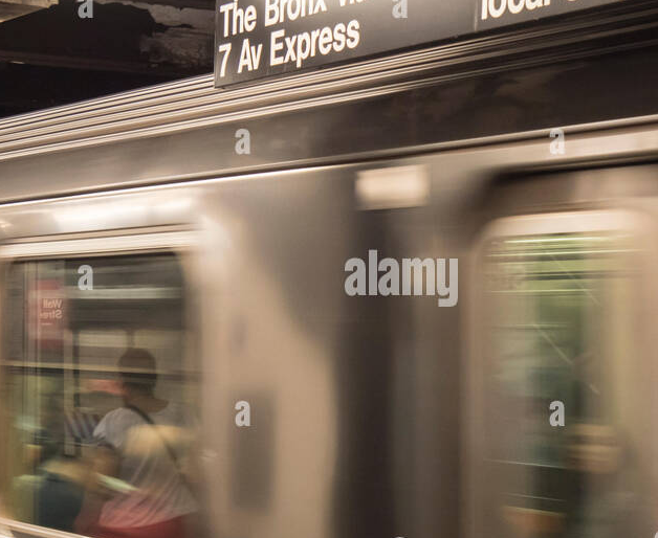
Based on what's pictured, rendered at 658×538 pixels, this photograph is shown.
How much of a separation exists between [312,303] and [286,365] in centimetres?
19

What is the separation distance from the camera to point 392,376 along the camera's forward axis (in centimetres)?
346

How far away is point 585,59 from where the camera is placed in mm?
3075

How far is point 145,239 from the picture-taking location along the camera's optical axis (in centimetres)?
434

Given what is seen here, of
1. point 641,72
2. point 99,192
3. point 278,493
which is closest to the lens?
point 641,72

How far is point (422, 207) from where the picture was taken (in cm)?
340

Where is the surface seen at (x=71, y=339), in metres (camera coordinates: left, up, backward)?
(0.86, -0.24, -4.76)

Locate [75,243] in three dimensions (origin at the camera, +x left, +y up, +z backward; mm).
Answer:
(836, 83, -4705)

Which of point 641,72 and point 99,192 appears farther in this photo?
point 99,192

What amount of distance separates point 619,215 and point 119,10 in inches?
224

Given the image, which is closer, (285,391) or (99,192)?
(285,391)

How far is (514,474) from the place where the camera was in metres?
3.16

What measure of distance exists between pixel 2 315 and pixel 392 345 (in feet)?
6.97

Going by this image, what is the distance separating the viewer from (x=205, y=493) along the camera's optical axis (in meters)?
4.00

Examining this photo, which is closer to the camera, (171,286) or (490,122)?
(490,122)

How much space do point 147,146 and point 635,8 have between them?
1.88 meters

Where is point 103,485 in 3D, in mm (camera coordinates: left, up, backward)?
(722, -693, -4510)

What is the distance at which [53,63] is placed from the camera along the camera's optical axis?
8450 mm

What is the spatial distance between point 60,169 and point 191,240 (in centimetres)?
89

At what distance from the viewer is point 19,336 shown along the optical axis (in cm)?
505

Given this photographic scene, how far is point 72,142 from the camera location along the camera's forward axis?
15.7 feet

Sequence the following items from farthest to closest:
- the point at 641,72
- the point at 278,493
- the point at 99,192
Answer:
1. the point at 99,192
2. the point at 278,493
3. the point at 641,72

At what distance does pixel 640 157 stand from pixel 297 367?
1.20 meters
